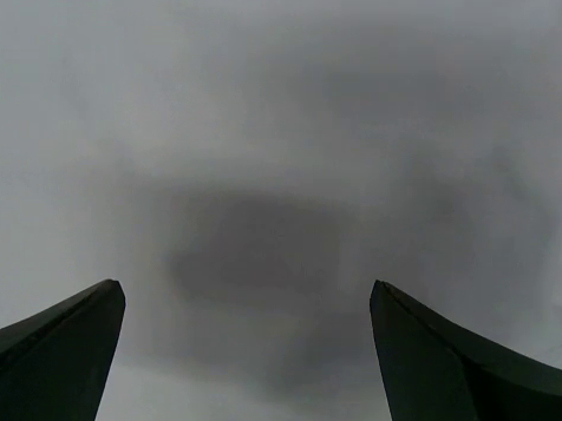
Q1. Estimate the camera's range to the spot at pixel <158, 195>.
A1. 17.1 cm

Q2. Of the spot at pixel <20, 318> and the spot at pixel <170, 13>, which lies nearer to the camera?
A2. the spot at pixel <170, 13>

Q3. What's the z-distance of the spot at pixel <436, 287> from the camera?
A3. 17.3 cm

